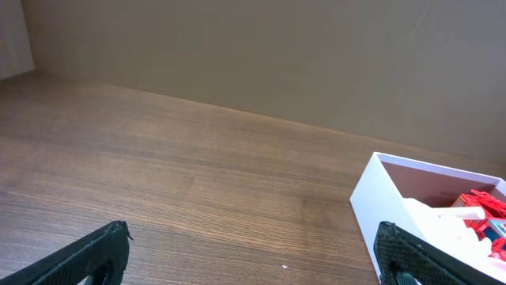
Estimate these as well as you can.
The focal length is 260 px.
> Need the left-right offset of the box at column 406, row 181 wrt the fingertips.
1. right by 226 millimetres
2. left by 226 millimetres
1
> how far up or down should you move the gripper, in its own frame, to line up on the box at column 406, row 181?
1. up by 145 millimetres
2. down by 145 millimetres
2
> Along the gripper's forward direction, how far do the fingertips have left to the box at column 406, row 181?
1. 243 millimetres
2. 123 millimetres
1
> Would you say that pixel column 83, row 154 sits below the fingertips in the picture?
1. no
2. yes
1
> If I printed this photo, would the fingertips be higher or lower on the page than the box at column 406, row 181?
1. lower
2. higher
1
